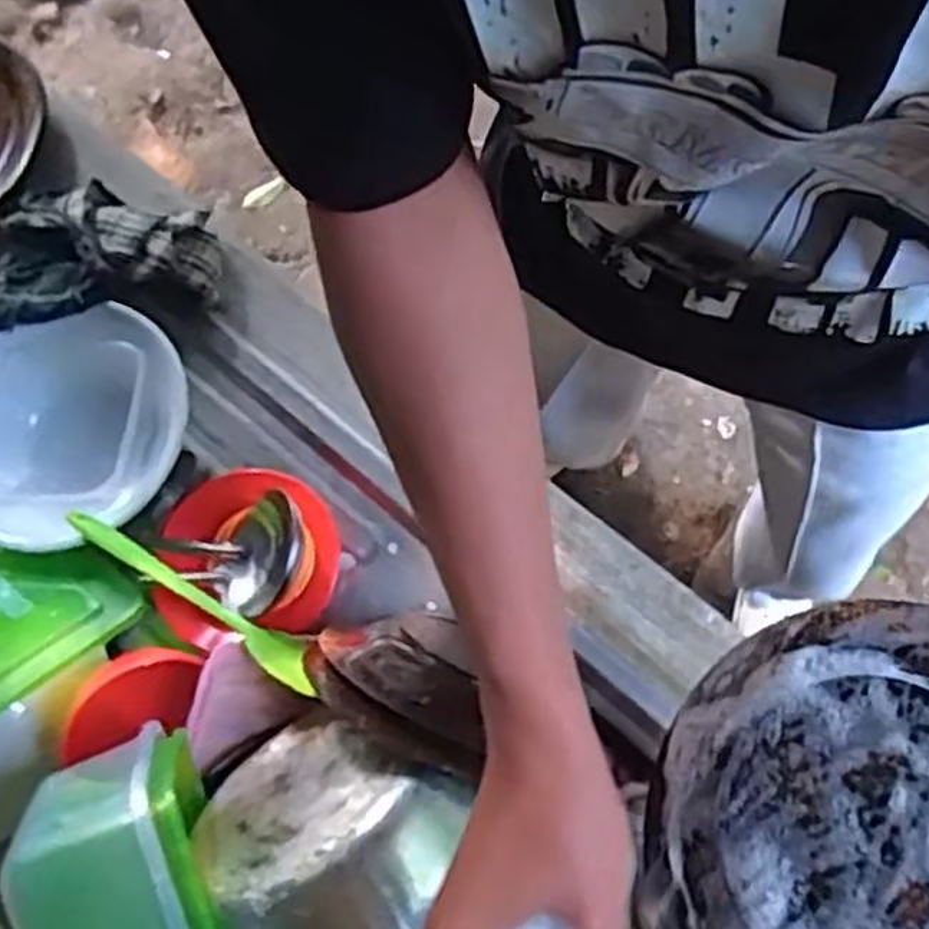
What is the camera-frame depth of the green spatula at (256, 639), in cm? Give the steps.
Edge pixels: (69, 523), (306, 671)
Physical size parallel to the image plane ≈ 17.7 cm
Size in the image = √((306 − 69)² + (671 − 523)²) = 279 px
Focal length ≈ 970 px
Distance from the camera = focal length × physical size / size in the image = 970 × 17.7 / 279 = 61.5 cm
